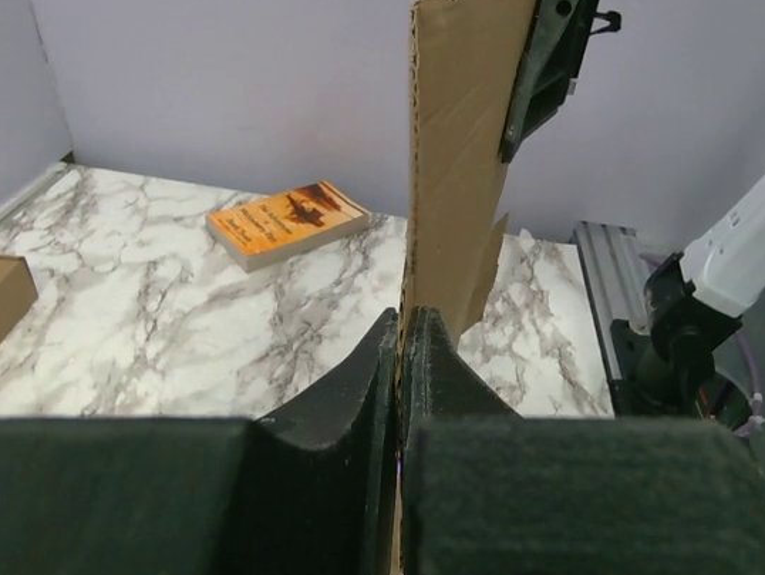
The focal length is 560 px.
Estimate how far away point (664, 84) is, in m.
0.70
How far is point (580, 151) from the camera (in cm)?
76.2
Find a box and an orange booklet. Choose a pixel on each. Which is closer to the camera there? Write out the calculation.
Box: at (6, 289), depth ≈ 51.7 cm
Orange booklet: at (277, 228), depth ≈ 68.5 cm
Compare the depths: 51.7 < 68.5
Closer to the camera: box
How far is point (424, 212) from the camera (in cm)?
14.2
